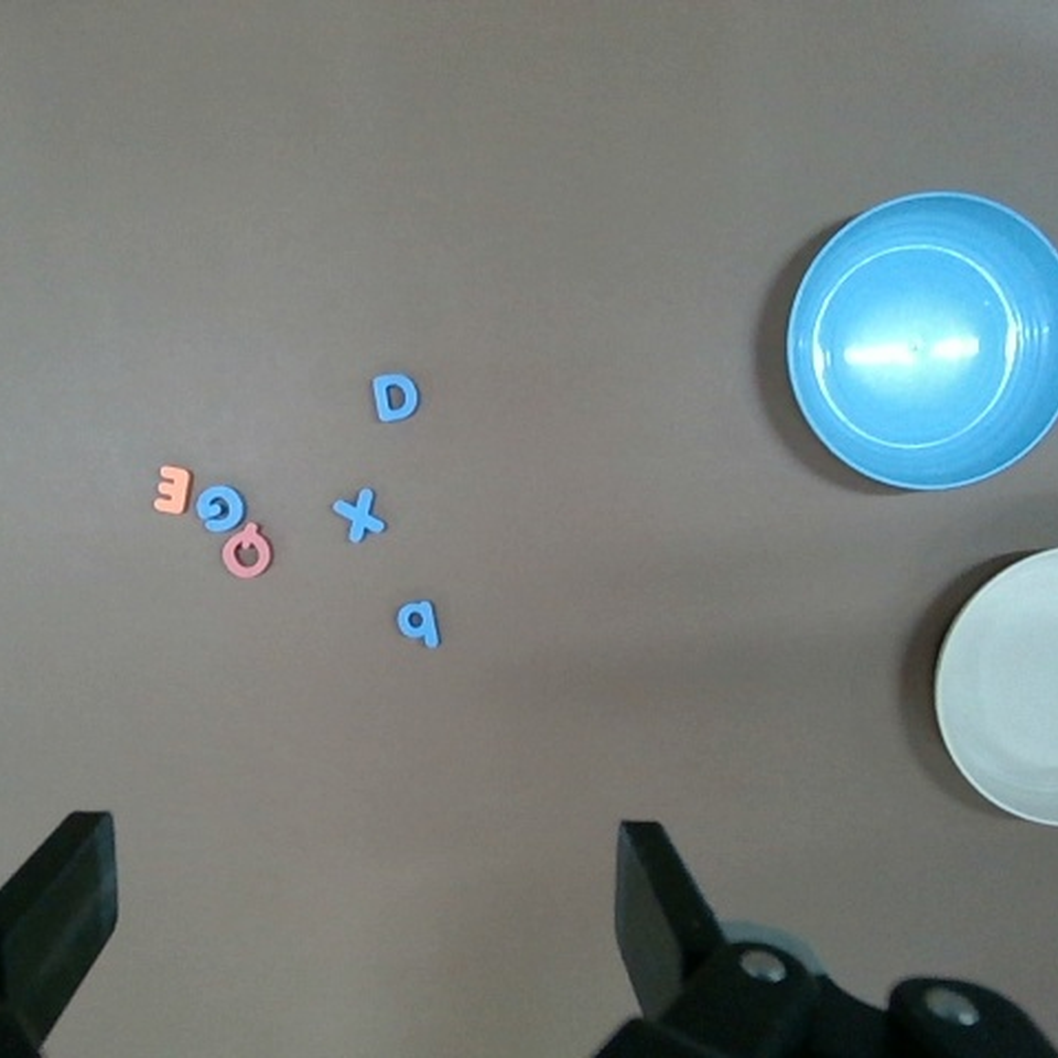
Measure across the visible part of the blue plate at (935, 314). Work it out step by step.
Real size: about 19.8 cm
Opposite edges: (934, 192), (934, 488)
Size in pixels = 488 - 192 = 296 px
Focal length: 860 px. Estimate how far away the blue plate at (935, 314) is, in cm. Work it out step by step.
Depth = focal length * real size / size in pixels = 860 * 19.8 / 296 = 57.5 cm
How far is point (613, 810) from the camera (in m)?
0.620
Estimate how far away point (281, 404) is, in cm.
60.3
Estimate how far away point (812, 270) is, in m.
0.565
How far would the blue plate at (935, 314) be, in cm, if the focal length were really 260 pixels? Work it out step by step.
Depth = focal length * real size / size in pixels = 260 * 19.8 / 296 = 17.4 cm
